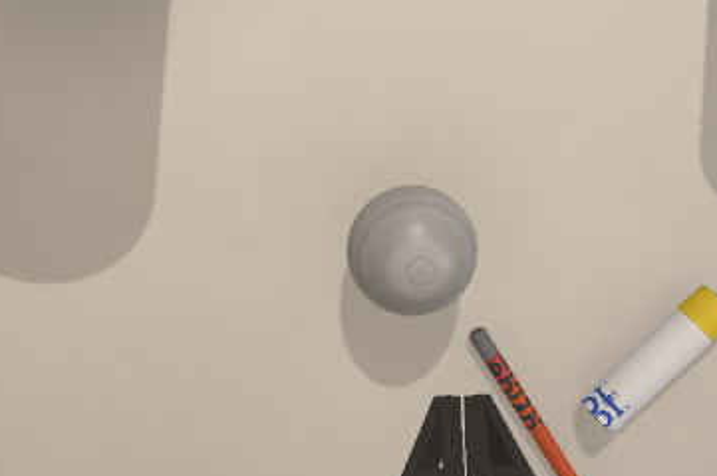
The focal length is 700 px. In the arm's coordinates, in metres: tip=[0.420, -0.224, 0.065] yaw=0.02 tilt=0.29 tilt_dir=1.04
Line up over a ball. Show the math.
Ball: at (412, 250)
Spot straight below the gripper: (408, 273)
Offset right in the image ≈ 0.001 m
Offset up in the image ≈ 0.007 m
Image right, in the arm's axes = (cos(yaw), sin(yaw)) = (cos(0.02), sin(0.02)) = (1.000, 0.020)
Image up, in the arm's axes = (-sin(yaw), cos(yaw)) = (-0.020, 1.000)
Move = offset right · image right + offset up · image up = 0.001 · (1.000, 0.020) + 0.007 · (-0.020, 1.000) = (0.001, 0.007) m
Goal = tip + move = (0.420, -0.224) + (0.001, 0.007) = (0.421, -0.217) m
Length of the move = √(0.001² + 0.007²) = 0.007 m
Lined up already (within 0.02 m)? 0.007 < 0.02, so yes
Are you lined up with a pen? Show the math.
Pen: at (539, 431)
Spot straight below the gripper: (408, 273)
Offset right in the image ≈ 0.052 m
Offset up in the image ≈ -0.084 m
Image right, in the arm's axes = (cos(yaw), sin(yaw)) = (cos(0.02), sin(0.02)) = (1.000, 0.020)
Image up, in the arm's axes = (-sin(yaw), cos(yaw)) = (-0.020, 1.000)
Move = offset right · image right + offset up · image up = 0.052 · (1.000, 0.020) + (-0.084) · (-0.020, 1.000) = (0.054, -0.083) m
Goal = tip + move = (0.420, -0.224) + (0.054, -0.083) = (0.474, -0.307) m
Length of the move = √(0.054² + (-0.083)²) = 0.099 m
Lined up (within 0.02 m)? 0.099 ≥ 0.02, so no
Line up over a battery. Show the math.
Battery: at (660, 357)
Spot straight below the gripper: (408, 273)
Offset right in the image ≈ 0.096 m
Offset up in the image ≈ -0.052 m
Image right, in the arm's axes = (cos(yaw), sin(yaw)) = (cos(0.02), sin(0.02)) = (1.000, 0.020)
Image up, in the arm's axes = (-sin(yaw), cos(yaw)) = (-0.020, 1.000)
Move = offset right · image right + offset up · image up = 0.096 · (1.000, 0.020) + (-0.052) · (-0.020, 1.000) = (0.097, -0.050) m
Goal = tip + move = (0.420, -0.224) + (0.097, -0.050) = (0.517, -0.274) m
Length of the move = √(0.097² + (-0.050)²) = 0.109 m
Lined up already (within 0.02 m)? 0.109 ≥ 0.02, so no
